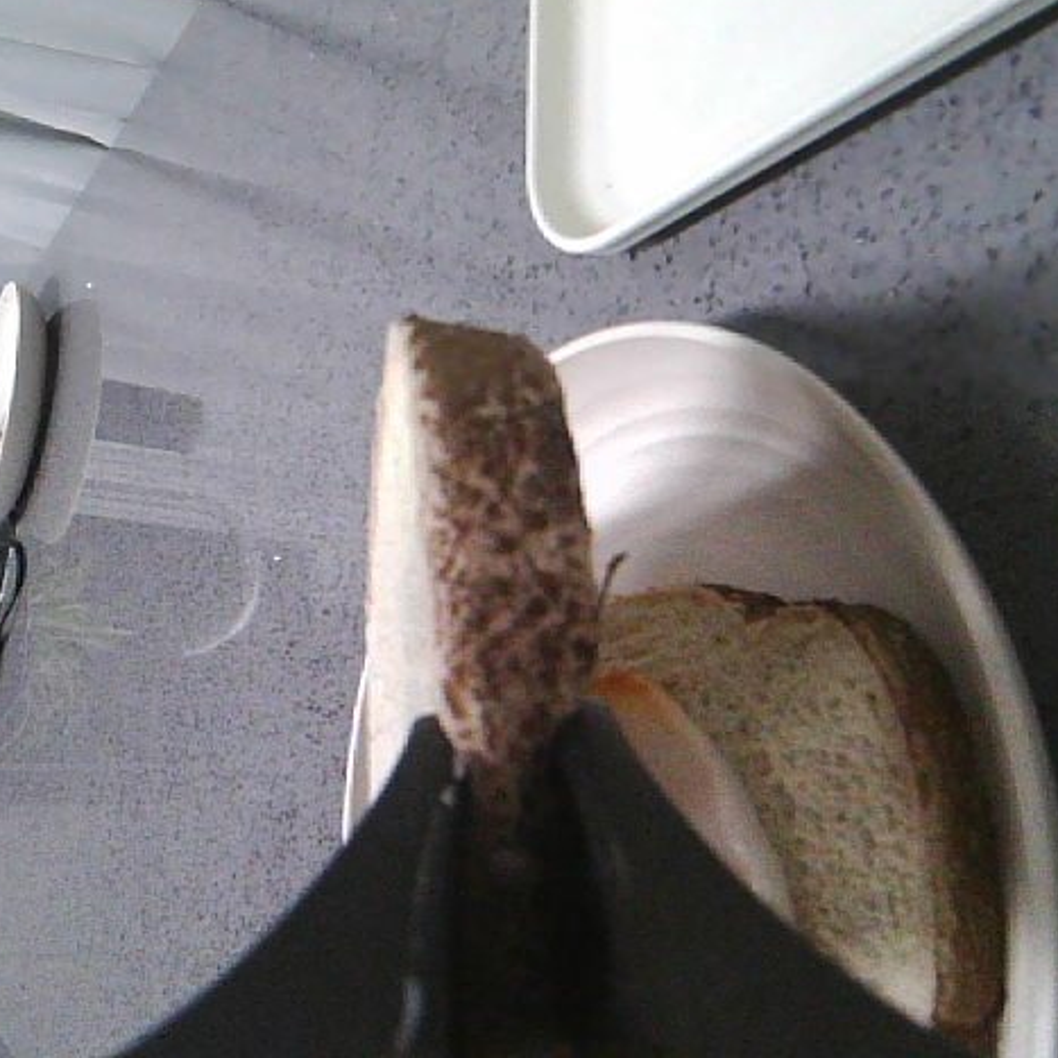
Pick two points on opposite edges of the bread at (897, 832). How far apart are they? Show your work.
Actual size ≈ 7.3 cm
Opposite edges: (710, 588), (1002, 969)
Apparent size = sqrt((1002 - 710)^2 + (969 - 588)^2) = 480 px
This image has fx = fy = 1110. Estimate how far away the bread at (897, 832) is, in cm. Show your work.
Depth = focal length * actual size / apparent size = 1110 * 7.3 / 480 = 16.9 cm
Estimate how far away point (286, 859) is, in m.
0.376
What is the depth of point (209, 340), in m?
0.560
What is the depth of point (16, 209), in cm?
94.9
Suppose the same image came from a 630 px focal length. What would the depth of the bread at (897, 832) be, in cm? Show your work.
Depth = focal length * actual size / apparent size = 630 * 7.3 / 480 = 9.6 cm
